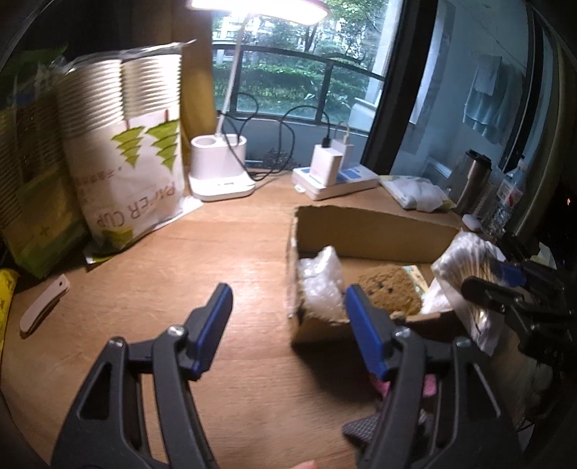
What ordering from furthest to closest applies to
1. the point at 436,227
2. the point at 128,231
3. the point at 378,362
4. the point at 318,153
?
the point at 318,153 > the point at 436,227 > the point at 128,231 > the point at 378,362

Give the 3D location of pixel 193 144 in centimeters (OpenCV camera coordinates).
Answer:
(-14.4, -13.6, 30.1)

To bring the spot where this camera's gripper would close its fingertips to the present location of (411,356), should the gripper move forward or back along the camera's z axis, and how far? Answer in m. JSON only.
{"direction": "back", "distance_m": 0.070}

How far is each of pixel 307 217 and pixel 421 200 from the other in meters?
0.317

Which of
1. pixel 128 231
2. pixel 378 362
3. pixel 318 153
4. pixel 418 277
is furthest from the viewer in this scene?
pixel 318 153

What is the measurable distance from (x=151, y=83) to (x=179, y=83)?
0.045 metres

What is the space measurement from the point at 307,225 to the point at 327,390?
16.8 cm

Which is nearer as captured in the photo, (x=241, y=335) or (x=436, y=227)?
(x=241, y=335)

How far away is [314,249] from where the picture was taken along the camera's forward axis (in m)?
0.261

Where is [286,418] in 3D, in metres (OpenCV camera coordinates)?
(0.000, 0.145, 0.127)

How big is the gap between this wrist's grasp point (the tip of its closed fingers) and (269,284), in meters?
0.100

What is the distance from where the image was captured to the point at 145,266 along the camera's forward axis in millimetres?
207

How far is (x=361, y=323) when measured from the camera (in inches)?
3.60

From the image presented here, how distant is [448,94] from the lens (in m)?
1.324

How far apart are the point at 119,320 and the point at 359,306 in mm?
206

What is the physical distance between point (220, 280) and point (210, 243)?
5.6 cm

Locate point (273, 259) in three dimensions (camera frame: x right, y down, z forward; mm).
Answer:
(-15, 31, 255)

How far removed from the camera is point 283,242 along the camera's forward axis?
11.01 inches

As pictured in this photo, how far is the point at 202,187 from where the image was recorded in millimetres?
317

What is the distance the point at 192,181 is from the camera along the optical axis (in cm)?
32.6

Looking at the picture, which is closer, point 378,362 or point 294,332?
point 378,362

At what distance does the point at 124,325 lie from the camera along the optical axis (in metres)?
0.152

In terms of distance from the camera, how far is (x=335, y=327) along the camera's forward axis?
13.7 cm

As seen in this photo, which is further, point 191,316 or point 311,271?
point 311,271

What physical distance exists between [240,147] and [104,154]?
0.726 feet

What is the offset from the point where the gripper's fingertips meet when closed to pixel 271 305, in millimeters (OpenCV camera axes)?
(-14, 37, 78)

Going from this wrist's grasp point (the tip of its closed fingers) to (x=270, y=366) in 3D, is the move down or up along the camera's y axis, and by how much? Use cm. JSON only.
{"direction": "down", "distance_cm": 7.7}
